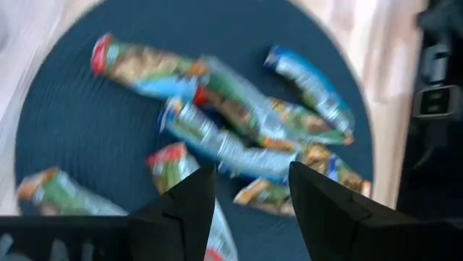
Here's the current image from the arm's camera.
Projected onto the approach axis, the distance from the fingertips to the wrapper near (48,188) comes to 2.1 in.
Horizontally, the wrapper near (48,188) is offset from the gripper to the left.
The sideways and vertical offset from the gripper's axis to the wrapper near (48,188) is 5.9 in left and 1.8 in down.
